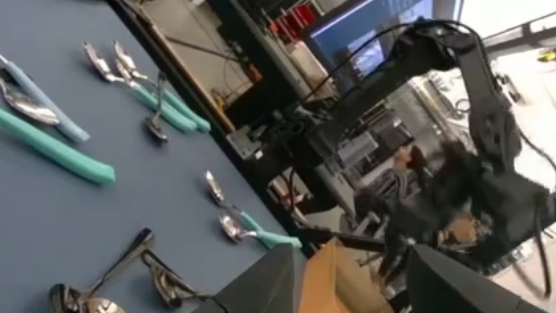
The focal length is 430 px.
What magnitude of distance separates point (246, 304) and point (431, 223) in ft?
1.573

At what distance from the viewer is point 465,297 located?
0.071 metres

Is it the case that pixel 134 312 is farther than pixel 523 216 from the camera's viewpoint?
No

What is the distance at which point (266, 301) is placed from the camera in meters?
0.071

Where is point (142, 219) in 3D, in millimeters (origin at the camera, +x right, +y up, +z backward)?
(-128, -61, -418)

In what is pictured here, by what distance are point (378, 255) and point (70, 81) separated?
610 millimetres

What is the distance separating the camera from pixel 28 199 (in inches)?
12.46

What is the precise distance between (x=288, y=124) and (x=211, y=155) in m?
0.153

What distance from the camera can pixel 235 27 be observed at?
1.156 metres

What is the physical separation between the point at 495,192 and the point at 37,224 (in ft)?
1.494

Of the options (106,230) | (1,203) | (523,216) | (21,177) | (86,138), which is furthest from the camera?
(523,216)

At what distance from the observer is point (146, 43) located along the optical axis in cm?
77.7

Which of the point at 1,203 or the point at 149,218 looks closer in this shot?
the point at 1,203

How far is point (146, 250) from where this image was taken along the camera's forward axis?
385 millimetres

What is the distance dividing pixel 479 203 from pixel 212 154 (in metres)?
0.412

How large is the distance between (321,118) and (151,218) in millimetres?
392

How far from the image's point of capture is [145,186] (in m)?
0.464

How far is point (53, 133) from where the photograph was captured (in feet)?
1.285

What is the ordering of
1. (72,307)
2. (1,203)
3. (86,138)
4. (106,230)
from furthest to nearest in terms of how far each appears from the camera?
1. (86,138)
2. (106,230)
3. (1,203)
4. (72,307)

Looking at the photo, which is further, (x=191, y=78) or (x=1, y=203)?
(x=191, y=78)

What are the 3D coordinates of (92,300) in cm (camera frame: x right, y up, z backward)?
(-11.7, -9.1, -27.5)

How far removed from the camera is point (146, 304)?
340mm

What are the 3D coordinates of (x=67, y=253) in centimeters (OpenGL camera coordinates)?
(-14.8, -6.9, -31.1)
